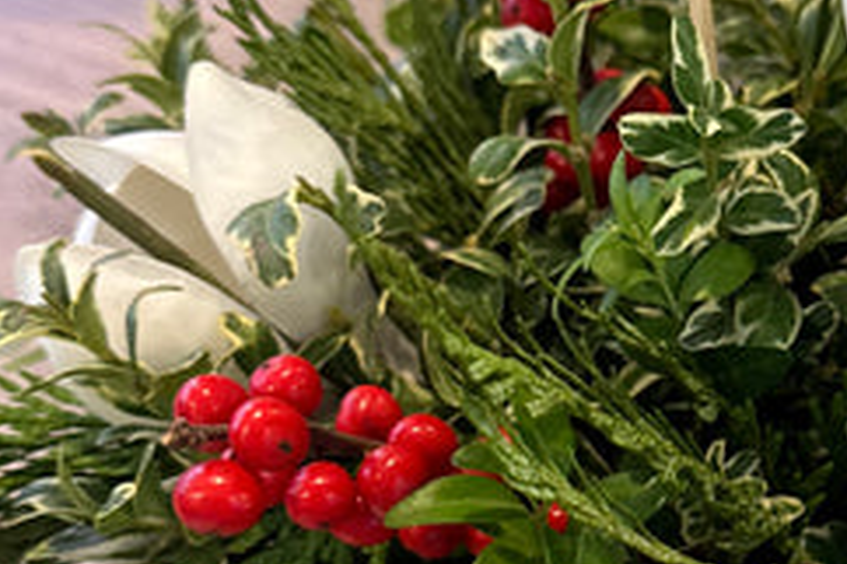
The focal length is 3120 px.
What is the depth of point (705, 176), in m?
0.637
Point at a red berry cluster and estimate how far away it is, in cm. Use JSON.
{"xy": [313, 460], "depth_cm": 64.4}
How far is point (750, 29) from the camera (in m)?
0.770
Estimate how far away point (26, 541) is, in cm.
68.2
